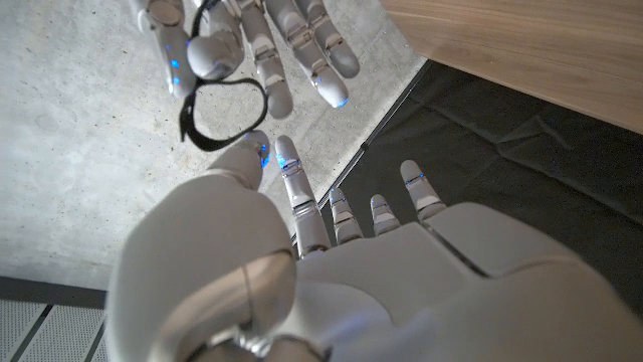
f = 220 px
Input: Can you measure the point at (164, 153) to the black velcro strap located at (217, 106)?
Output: Close to 24.4 centimeters.
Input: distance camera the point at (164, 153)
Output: 75.8 centimeters or so.
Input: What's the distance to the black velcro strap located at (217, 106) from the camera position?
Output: 71.3 centimeters, roughly.
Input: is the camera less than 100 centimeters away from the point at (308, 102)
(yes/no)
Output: Yes.
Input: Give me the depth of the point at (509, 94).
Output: 52.1 centimeters, roughly.
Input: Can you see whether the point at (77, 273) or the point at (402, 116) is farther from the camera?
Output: I think the point at (77, 273).
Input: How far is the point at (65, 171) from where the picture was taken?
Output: Approximately 72.3 centimeters.
